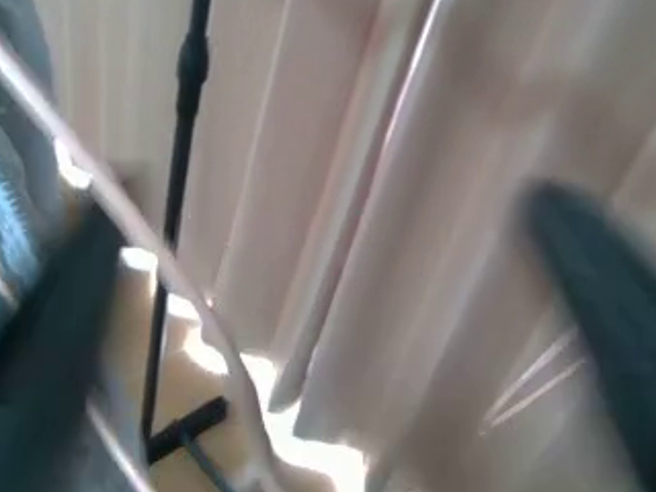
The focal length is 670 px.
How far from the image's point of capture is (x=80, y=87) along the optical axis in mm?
1240

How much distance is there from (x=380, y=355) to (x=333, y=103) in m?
0.394

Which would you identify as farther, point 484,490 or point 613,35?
point 484,490

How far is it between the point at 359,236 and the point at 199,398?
0.516 m

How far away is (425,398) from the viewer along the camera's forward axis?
98.3cm

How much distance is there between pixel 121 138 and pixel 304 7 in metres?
0.549

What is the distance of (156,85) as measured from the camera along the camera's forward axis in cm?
109.1

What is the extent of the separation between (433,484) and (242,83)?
694 millimetres

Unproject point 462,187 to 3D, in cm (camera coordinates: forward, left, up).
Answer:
(81.7, -16.0, 7.1)

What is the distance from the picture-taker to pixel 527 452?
3.050 feet

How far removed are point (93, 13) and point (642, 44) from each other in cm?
86.8

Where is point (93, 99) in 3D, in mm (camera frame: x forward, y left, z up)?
(1228, 444, 277)

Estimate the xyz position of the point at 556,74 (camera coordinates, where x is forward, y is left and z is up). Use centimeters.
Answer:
(68.4, -23.0, 17.3)

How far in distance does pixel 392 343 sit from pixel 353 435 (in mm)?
248

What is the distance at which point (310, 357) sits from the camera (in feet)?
3.769

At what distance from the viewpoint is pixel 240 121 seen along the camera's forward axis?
100.5cm

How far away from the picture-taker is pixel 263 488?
114.5 centimetres

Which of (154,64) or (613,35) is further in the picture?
(154,64)

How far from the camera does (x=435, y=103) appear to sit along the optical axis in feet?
2.540

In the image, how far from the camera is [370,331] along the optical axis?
3.333ft

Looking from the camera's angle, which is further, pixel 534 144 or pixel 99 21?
pixel 99 21
